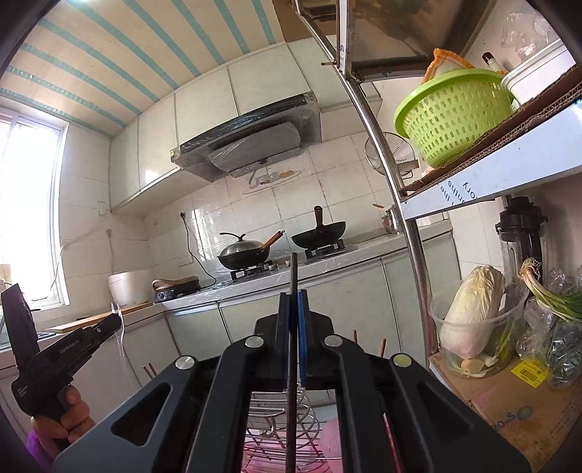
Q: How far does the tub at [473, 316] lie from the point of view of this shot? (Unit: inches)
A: 11.6 in or so.
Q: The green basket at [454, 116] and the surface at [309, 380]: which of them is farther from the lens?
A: That would be the green basket at [454, 116].
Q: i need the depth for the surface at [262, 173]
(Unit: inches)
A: I'd say 62.4 in.
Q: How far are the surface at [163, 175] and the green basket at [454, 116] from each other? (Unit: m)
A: That's roughly 1.539 m.
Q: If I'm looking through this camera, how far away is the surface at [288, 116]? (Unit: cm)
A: It's 111.8 cm away.
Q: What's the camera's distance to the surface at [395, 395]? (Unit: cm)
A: Looks like 5.4 cm.
